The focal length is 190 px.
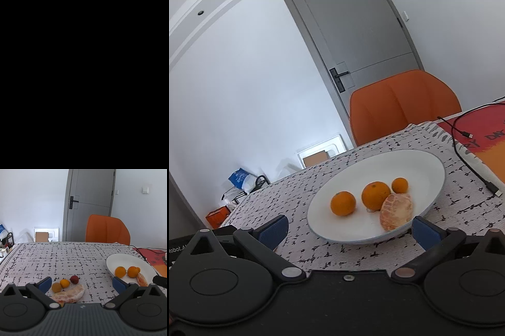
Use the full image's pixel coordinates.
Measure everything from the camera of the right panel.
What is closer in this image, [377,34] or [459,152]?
[459,152]

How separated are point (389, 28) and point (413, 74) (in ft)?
3.363

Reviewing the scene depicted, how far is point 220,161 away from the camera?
78.71 inches

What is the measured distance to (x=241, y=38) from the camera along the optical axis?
1.427m

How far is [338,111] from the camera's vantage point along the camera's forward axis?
1678 millimetres

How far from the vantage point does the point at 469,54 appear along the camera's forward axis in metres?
0.711

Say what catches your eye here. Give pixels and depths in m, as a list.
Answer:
- white plate (421, 165): 0.272 m
- small orange fruit (399, 185): 0.263 m
- peeled orange (396, 212): 0.216 m

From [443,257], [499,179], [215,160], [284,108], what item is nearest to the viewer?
[443,257]

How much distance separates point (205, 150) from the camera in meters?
1.945

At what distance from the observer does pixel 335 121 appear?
172.4cm

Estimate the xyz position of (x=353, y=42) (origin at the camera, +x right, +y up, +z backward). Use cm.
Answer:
(13.2, 108.3, -141.5)

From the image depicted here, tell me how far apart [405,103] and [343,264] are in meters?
0.723

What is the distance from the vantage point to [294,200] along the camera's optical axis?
41.8cm

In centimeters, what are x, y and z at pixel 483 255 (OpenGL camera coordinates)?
(5.6, -3.4, -5.2)

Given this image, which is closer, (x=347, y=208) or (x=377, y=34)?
(x=347, y=208)

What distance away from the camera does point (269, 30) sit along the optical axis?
1.395 metres

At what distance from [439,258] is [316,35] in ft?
5.982

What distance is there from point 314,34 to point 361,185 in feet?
5.373
